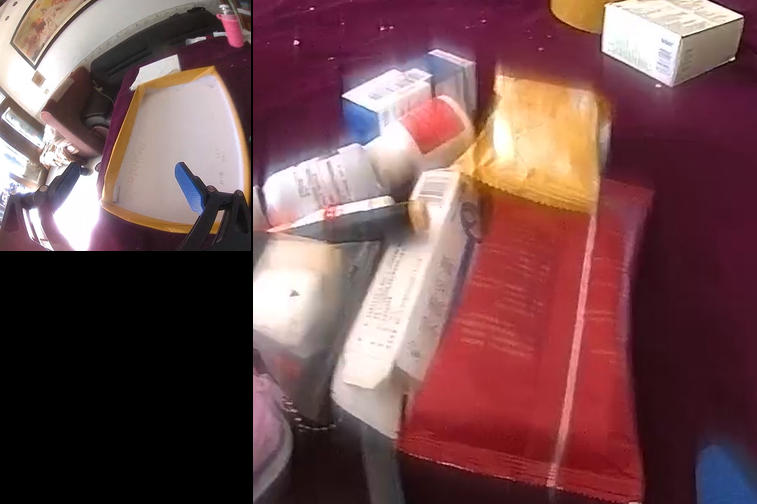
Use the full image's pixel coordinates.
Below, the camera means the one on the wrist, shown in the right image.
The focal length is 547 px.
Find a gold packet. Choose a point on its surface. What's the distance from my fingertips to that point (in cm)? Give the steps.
Where the fingertips would meet: pixel (468, 442), depth ≈ 12.9 cm
Gold packet: pixel (543, 136), depth ≈ 23.0 cm
Forward = object depth - fingertip depth = 23.0 - 12.9 = 10.1 cm
Right of the fingertips ≈ 3.4 cm
Down from the fingertips ≈ -10.4 cm
Distance = √(forward² + right² + down²) = √(10.1² + 3.4² + (-10.4)²) = 14.9 cm
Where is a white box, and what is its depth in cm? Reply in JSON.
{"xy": [669, 36], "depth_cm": 32.6}
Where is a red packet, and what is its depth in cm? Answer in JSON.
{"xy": [535, 332], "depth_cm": 19.4}
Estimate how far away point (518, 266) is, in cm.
21.2
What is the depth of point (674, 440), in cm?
18.3
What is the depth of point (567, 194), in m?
0.226
